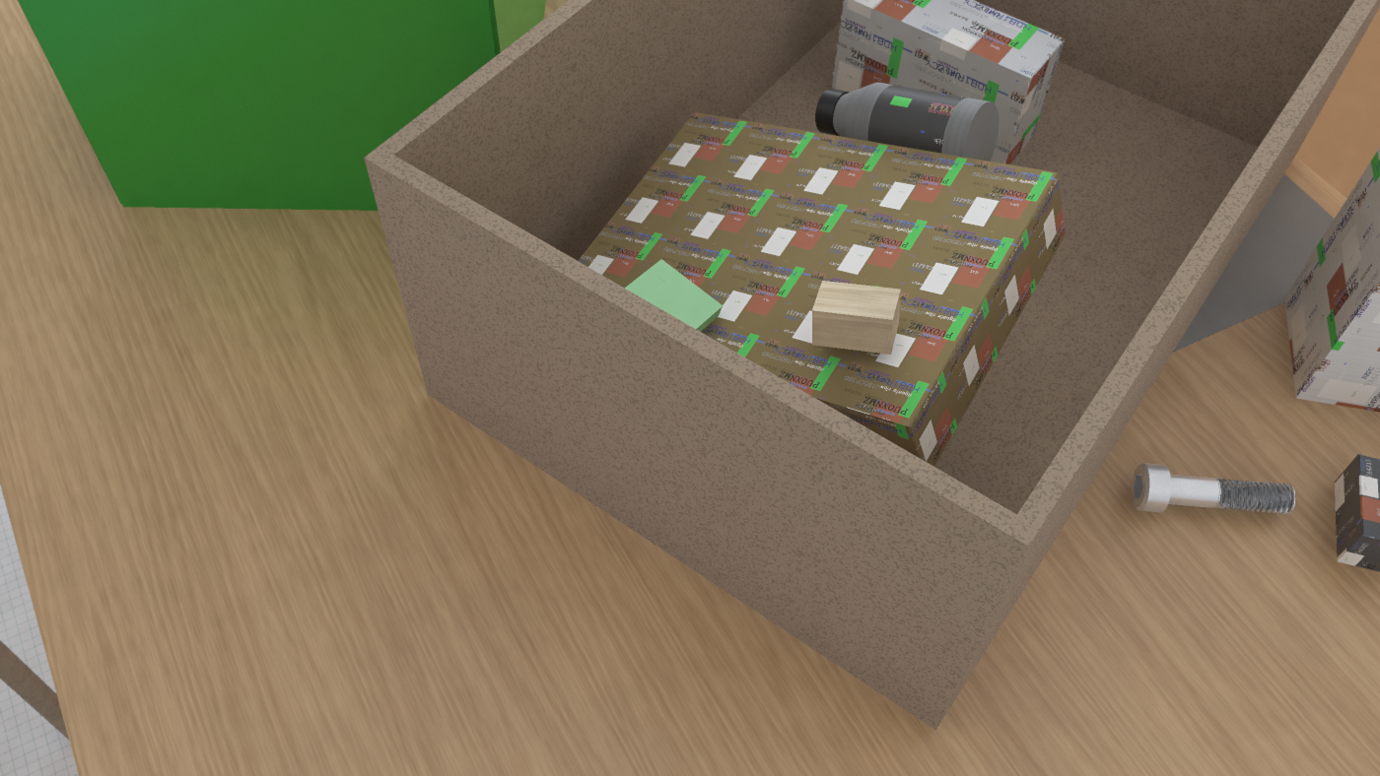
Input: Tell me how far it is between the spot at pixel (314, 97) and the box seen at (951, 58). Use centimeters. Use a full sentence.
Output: Measured in 3D, the distance from the spot at pixel (314, 97) to the box seen at (951, 58) is 47.0 cm.
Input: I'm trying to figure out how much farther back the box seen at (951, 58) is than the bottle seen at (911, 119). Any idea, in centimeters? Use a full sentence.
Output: Subtracting the depth of the bottle seen at (911, 119) from that of the box seen at (951, 58) gives 15.9 cm.
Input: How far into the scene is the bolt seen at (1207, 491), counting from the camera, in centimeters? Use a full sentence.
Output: The bolt seen at (1207, 491) sits 77.2 cm from the camera.
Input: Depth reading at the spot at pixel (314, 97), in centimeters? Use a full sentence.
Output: The depth of the spot at pixel (314, 97) is 84.7 cm.
